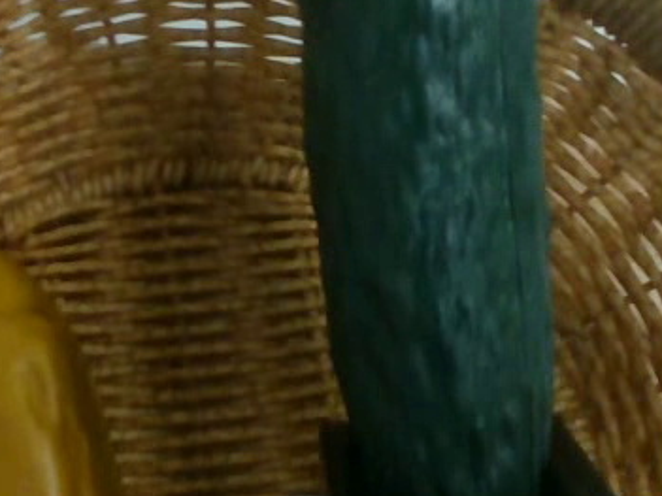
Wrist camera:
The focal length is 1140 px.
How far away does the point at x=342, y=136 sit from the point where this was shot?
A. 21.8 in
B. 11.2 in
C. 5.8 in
C
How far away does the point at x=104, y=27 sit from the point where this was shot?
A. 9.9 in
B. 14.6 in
A
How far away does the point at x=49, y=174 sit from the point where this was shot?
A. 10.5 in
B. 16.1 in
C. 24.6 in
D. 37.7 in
A
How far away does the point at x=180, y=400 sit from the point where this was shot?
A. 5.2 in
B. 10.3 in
B
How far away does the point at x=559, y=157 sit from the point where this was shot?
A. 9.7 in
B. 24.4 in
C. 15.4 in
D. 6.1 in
A
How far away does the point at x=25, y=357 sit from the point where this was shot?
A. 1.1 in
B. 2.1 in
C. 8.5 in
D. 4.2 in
C
